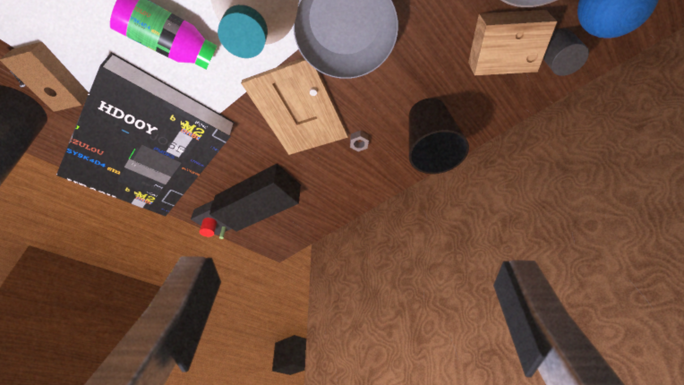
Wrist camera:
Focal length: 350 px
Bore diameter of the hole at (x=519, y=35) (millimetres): 9
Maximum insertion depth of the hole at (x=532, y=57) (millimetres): 3
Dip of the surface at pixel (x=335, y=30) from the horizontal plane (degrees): 0
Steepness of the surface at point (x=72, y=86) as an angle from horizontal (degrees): 90
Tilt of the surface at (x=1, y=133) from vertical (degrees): 3
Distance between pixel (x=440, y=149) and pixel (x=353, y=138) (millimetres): 125
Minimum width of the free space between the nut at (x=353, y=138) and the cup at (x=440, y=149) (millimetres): 61
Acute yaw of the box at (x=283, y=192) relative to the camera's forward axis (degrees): 57
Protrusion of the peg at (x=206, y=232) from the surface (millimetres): 24
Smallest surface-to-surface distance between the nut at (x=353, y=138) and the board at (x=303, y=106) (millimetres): 4
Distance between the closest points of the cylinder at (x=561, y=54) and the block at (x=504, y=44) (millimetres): 7
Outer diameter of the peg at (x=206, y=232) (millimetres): 24
